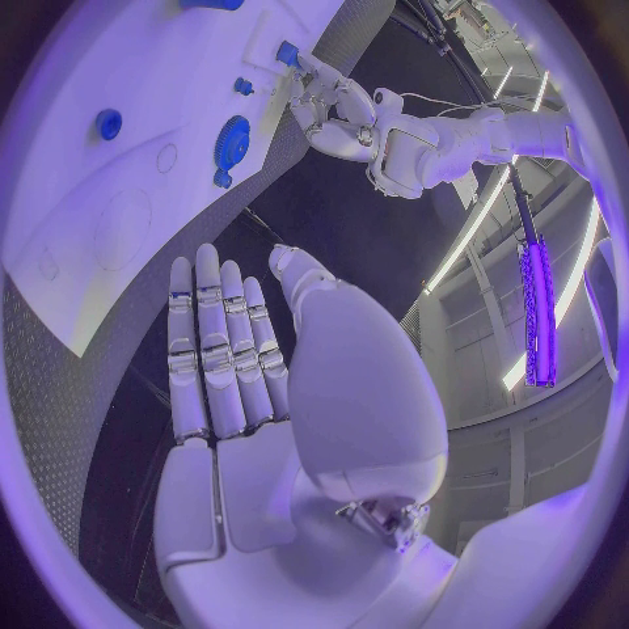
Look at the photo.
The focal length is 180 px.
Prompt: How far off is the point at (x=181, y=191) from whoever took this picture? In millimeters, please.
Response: 144 mm

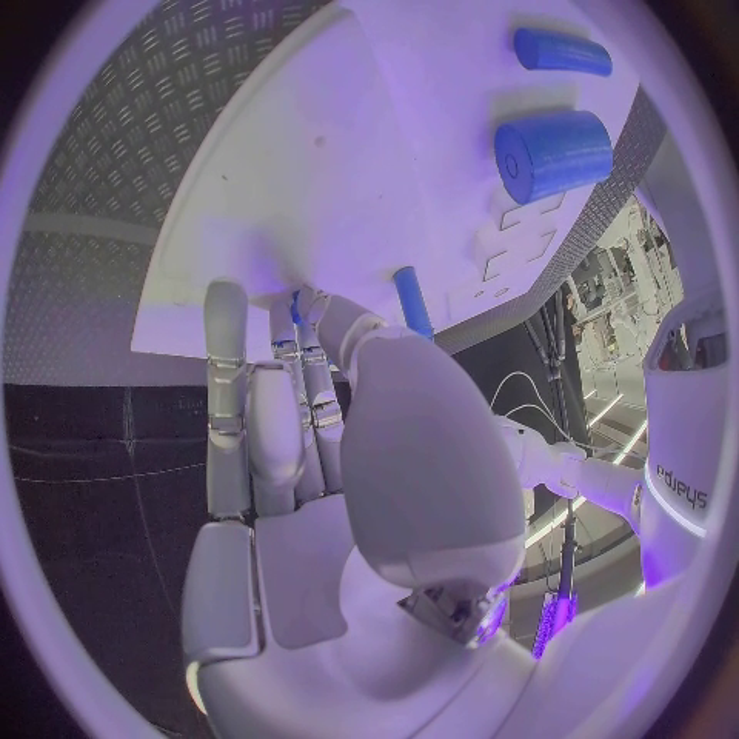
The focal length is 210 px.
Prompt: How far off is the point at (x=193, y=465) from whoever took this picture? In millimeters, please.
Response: 490 mm

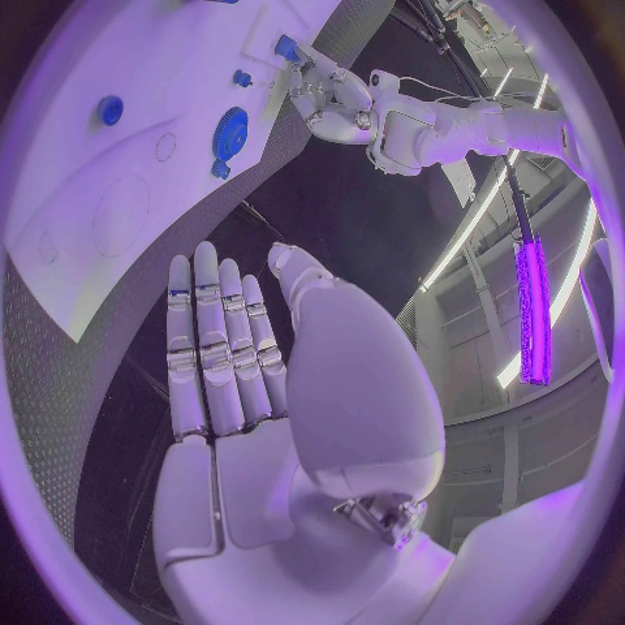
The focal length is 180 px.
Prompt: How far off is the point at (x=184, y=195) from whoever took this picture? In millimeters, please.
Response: 163 mm

